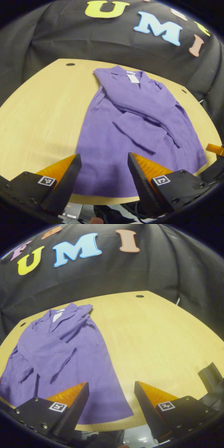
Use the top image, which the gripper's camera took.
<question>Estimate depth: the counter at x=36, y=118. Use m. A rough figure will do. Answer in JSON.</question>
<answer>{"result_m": 0.22}</answer>
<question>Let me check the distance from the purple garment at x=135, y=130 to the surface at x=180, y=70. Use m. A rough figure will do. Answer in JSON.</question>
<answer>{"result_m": 0.84}</answer>
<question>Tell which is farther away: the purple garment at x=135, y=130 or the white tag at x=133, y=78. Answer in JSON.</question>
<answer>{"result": "white tag"}</answer>
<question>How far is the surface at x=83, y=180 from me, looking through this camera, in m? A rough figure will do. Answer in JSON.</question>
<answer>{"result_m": 0.14}</answer>
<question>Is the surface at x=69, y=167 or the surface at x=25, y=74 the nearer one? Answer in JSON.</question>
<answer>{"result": "surface at x=69, y=167"}</answer>
